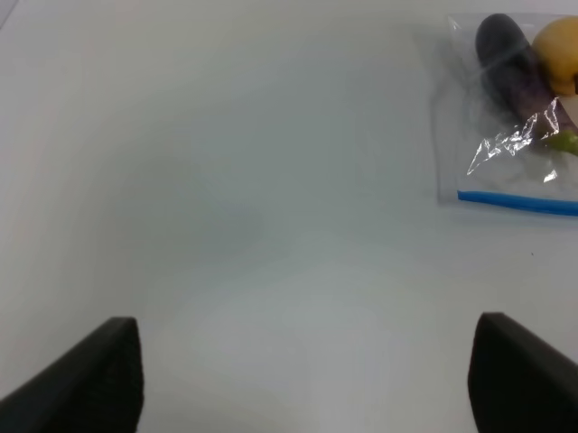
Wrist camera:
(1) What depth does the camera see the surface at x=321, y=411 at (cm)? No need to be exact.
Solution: 33 cm
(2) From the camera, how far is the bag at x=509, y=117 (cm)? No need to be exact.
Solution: 50 cm
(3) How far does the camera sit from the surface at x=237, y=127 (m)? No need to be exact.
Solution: 0.48 m
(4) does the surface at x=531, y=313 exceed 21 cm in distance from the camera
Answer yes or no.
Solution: Yes
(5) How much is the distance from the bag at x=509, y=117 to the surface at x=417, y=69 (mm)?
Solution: 100 mm
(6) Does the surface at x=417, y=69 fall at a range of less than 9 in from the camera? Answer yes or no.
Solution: No
